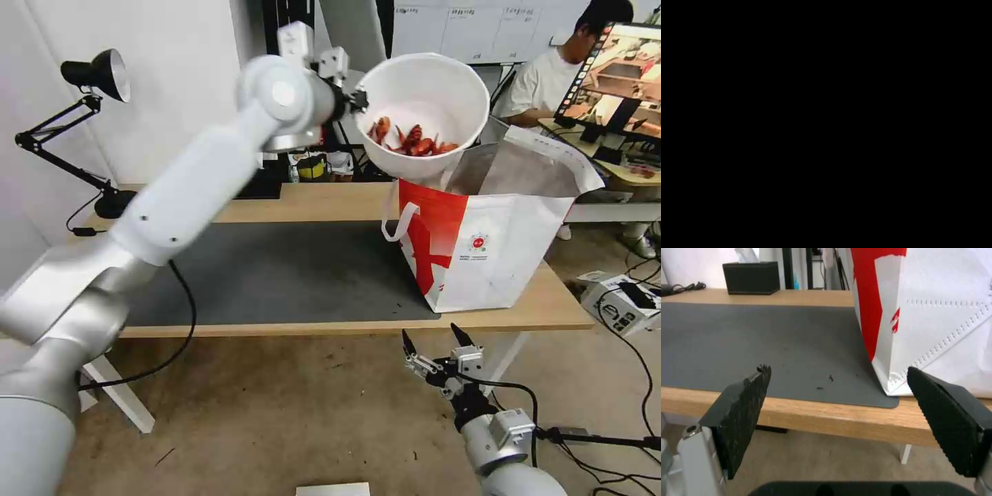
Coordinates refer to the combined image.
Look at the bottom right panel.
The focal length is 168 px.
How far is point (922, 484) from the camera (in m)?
0.05
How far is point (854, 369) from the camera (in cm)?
28.9
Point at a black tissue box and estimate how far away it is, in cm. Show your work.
Pixel: (751, 277)
Edges: (725, 279), (778, 277)
Size in the image = sqrt((778 - 725)^2 + (279 - 277)^2) = 53 px
Physical size: about 23.0 cm
Depth = focal length * physical size / size in the image = 168 * 23.0 / 53 = 72.9 cm
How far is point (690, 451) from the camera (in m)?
0.06
